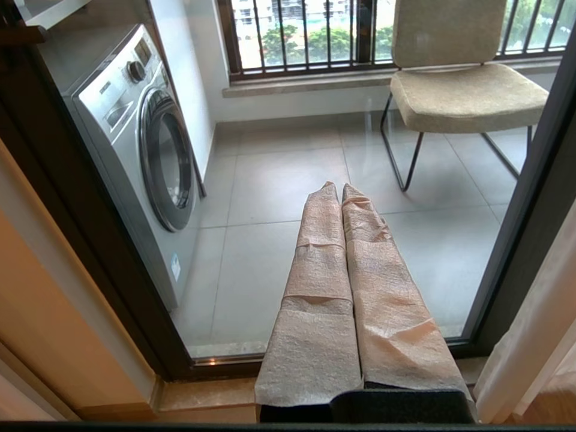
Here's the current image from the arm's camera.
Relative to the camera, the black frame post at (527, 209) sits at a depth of 70 cm.
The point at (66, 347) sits 80 cm from the camera.
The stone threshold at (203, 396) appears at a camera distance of 104 cm.
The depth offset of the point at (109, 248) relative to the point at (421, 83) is -72 cm.
